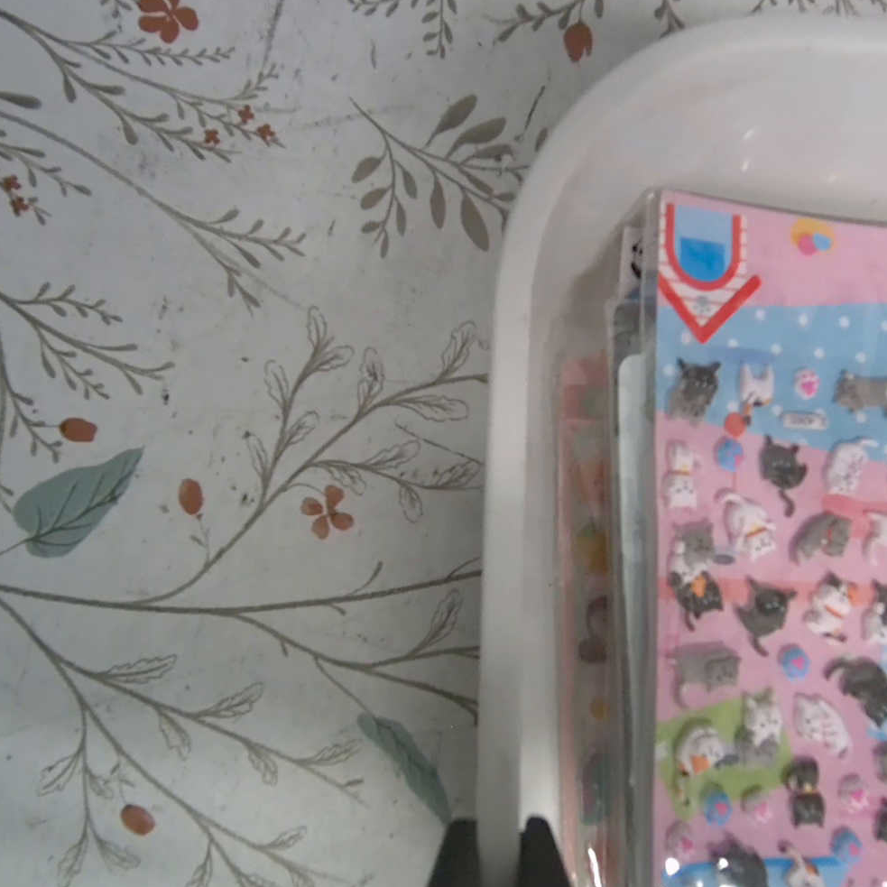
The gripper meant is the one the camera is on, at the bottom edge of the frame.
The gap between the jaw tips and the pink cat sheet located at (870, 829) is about 7.3 centimetres.
